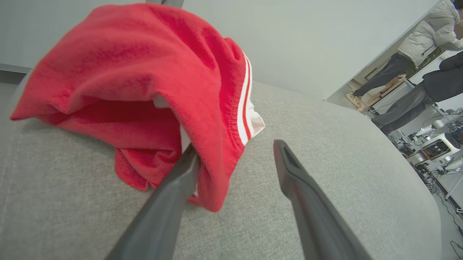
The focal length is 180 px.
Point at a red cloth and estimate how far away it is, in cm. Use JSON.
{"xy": [142, 51], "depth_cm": 10.0}
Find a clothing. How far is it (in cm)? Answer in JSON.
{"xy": [399, 64], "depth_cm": 211.8}
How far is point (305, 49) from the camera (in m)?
0.68
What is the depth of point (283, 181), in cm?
8.3
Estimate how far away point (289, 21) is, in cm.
56.2
